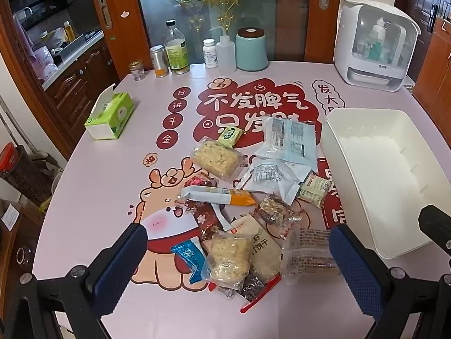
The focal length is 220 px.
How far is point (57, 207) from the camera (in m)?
0.396
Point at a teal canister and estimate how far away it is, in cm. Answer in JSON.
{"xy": [251, 49], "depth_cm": 62.3}
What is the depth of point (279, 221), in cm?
33.9
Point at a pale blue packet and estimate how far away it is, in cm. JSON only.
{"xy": [289, 140], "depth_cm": 43.8}
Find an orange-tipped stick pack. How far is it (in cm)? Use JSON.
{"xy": [218, 197], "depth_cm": 34.6}
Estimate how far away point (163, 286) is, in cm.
30.1
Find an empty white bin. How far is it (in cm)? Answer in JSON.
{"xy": [390, 172], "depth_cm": 40.5}
